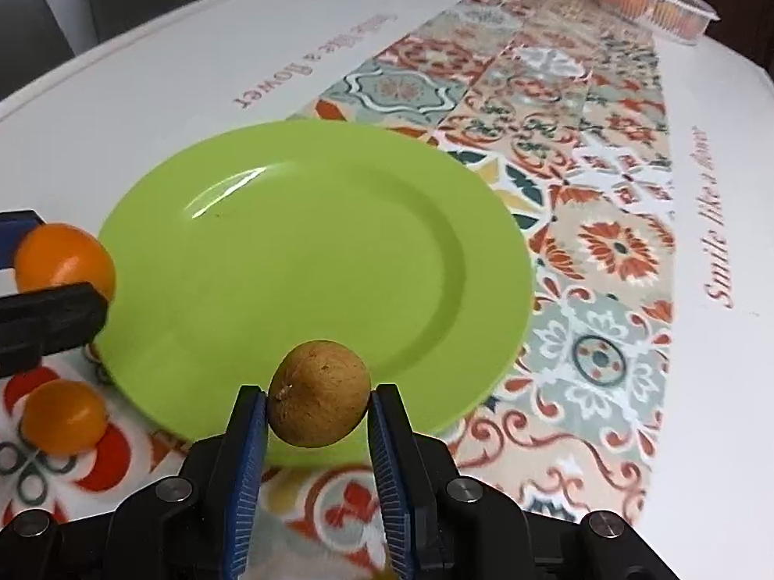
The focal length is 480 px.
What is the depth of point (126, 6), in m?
0.845
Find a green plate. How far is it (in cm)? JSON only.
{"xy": [273, 236], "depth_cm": 25.7}
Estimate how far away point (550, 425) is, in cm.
18.8
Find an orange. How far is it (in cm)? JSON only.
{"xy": [57, 254], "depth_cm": 12.3}
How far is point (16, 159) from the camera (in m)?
0.330
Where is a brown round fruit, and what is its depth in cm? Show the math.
Pixel: (321, 385)
Endpoints: (305, 446), (331, 342)
Apparent size = √((331 − 305)² + (446 − 342)²) = 107 px
Actual size ≈ 2.8 cm
Depth = focal length × actual size / apparent size = 480 × 2.8 / 107 = 12.6 cm
